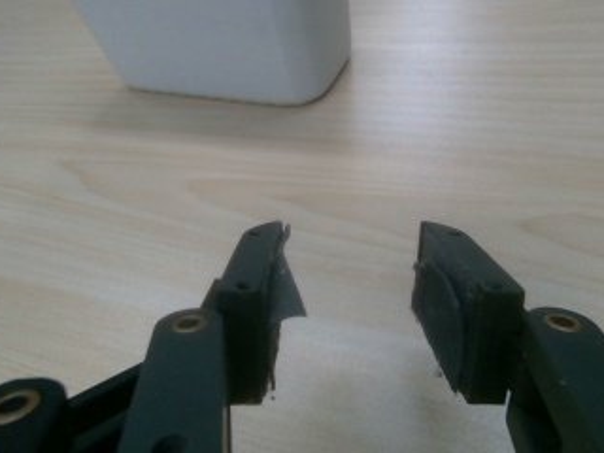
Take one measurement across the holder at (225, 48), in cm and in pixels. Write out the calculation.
Real size ≈ 14.1 cm
Edge pixels: (106, 52), (348, 52)
Size in pixels = 348 − 106 = 242 px
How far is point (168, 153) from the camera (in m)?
0.218
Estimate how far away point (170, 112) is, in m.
0.241
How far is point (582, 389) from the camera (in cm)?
5.4
